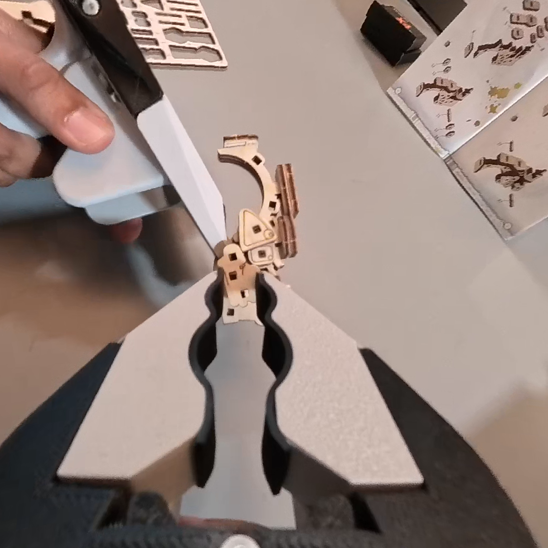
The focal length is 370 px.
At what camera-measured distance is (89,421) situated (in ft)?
0.224

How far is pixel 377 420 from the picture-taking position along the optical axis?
0.243 feet

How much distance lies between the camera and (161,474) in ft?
0.200

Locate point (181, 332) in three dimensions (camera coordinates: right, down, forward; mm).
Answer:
(-25, 16, 96)

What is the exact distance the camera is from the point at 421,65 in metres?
0.352

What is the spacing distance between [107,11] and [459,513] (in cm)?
17.5

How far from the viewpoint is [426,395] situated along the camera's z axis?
22.6 centimetres

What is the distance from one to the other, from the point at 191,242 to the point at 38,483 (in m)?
0.171

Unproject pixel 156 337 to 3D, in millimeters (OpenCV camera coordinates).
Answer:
(-32, 17, 93)

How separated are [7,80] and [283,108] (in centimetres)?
21.0

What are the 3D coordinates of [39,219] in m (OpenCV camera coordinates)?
(-0.128, -0.029, 0.191)

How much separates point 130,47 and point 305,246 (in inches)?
5.81

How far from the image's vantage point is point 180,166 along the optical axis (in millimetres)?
149

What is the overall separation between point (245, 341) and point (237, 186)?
4.35 inches

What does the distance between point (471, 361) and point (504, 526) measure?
21.6 cm

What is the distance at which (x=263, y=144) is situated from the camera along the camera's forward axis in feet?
0.921

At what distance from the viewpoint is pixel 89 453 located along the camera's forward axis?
0.203ft

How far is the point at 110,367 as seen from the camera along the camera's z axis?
82mm
